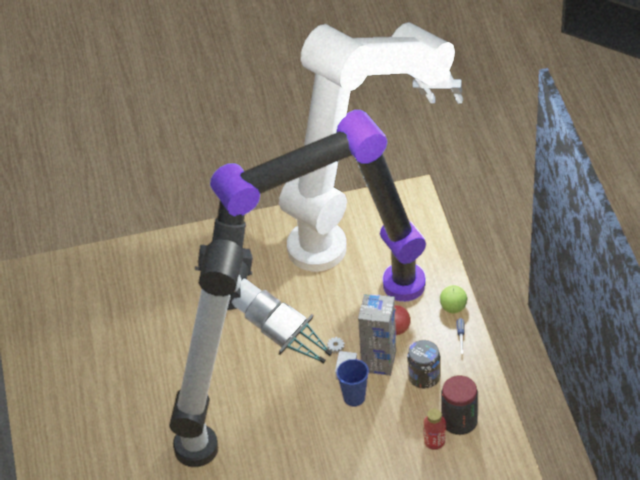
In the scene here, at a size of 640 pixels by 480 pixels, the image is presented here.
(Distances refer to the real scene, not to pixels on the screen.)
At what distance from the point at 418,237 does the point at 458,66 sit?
167.4 cm

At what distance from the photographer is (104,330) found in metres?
4.131

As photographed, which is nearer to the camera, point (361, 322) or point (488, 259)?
point (361, 322)

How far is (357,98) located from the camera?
18.030ft

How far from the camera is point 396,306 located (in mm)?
4051

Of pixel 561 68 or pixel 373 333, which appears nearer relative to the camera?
pixel 373 333

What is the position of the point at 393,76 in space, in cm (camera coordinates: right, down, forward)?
(23.3, -51.7, 555.3)

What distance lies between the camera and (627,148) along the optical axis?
17.341 feet

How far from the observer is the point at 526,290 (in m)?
4.939

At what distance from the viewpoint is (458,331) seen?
4049 millimetres

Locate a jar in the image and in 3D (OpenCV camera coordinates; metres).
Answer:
(424, 364), at (0.232, 0.276, 3.896)

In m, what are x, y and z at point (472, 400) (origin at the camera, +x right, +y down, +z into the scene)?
(0.330, 0.347, 3.795)

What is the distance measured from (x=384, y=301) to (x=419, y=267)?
0.971 ft

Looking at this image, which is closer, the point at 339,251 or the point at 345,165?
the point at 339,251

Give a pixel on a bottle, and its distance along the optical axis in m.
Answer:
(434, 430), 3.800 m

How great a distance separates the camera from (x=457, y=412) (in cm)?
380.6

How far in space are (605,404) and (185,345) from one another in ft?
3.390

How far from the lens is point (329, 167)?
4036mm

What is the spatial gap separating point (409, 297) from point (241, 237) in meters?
0.530
